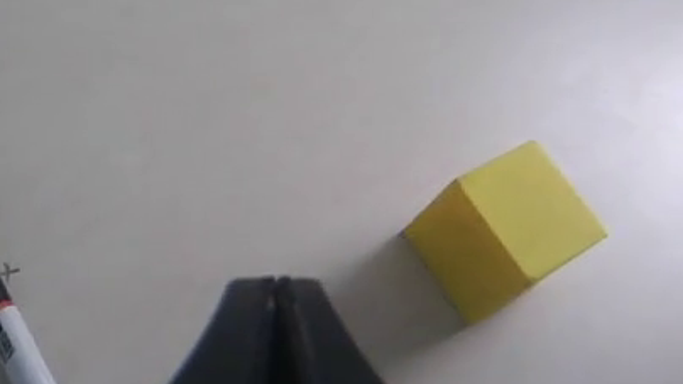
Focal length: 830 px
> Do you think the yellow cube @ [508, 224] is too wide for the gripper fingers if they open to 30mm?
Yes.
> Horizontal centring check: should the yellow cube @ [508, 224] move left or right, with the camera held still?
Left.
